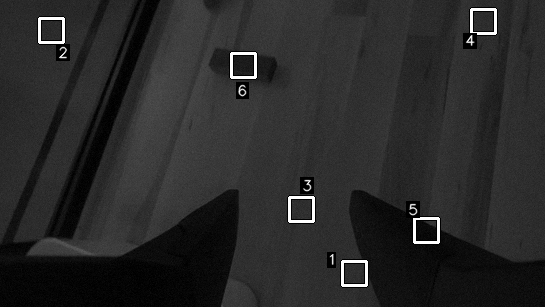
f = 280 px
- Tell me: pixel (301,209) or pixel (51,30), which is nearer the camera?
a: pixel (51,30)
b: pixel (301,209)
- b
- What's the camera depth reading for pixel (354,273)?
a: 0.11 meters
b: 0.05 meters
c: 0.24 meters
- c
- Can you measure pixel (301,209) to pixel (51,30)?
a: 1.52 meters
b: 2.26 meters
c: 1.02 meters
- b
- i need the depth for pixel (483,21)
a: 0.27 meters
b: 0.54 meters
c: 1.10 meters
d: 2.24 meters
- a
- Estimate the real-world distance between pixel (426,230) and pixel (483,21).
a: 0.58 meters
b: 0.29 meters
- b
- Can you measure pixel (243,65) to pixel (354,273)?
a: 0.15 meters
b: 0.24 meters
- b
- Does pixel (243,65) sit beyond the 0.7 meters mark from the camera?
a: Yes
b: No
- b
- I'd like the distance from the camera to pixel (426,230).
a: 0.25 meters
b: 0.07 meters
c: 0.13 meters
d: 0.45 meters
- b
